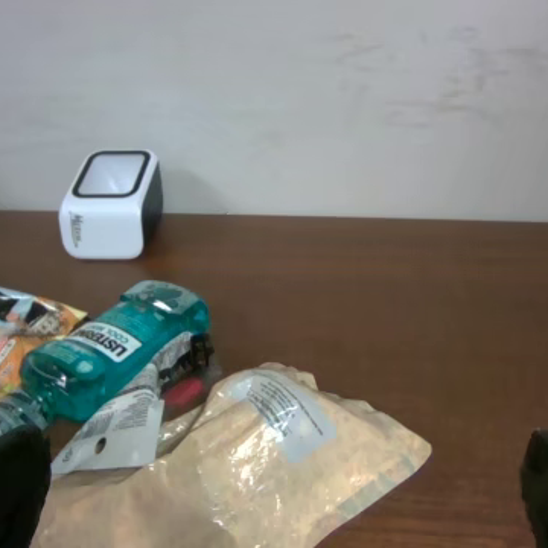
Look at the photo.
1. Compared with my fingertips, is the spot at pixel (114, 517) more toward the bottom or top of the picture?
Bottom.
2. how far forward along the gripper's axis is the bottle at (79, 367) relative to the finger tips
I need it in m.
0.196 meters.
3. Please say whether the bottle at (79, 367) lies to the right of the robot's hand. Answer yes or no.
No.
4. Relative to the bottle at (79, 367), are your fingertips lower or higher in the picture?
Lower.
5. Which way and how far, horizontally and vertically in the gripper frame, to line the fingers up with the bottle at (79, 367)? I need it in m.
0.135 meters left, then 0.120 meters down.
